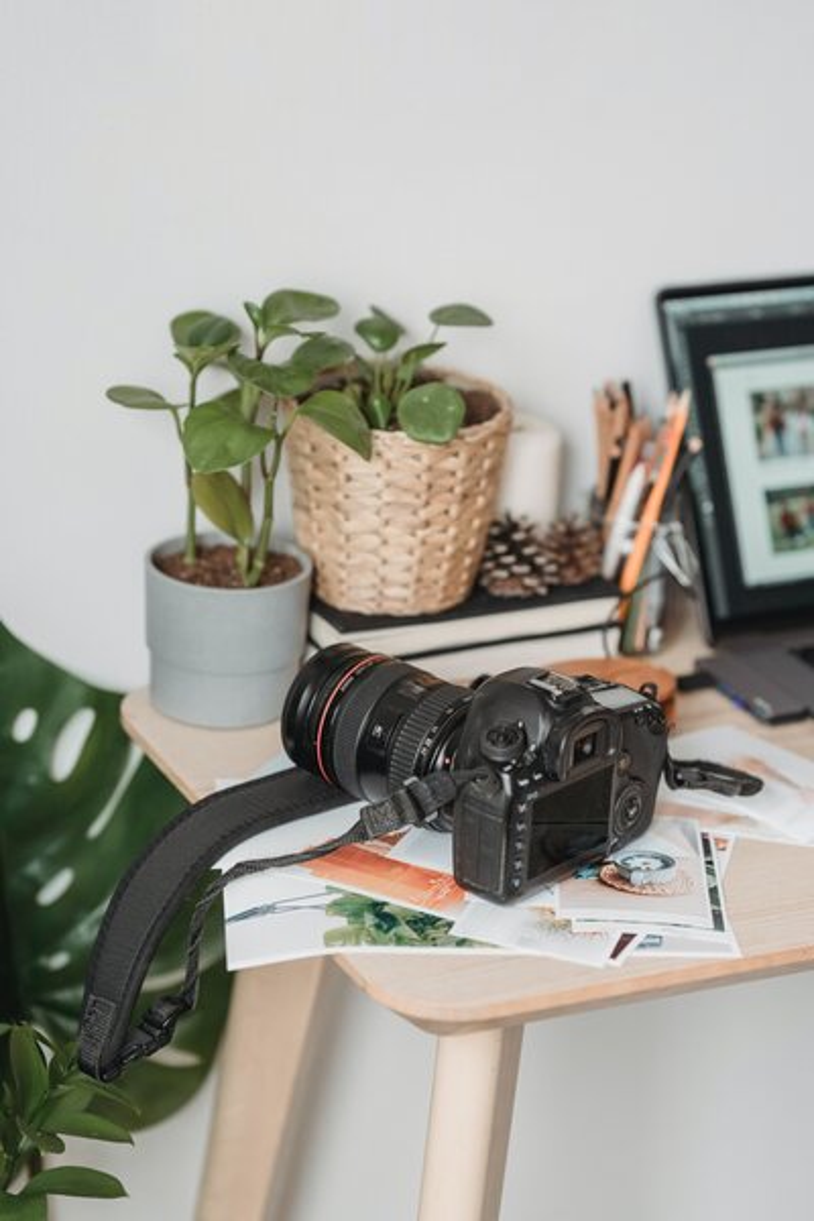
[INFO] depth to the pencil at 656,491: 2.2m
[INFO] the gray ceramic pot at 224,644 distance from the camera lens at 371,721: 0.2m
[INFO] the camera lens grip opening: 0.1m
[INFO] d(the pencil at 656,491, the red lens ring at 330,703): 0.4m
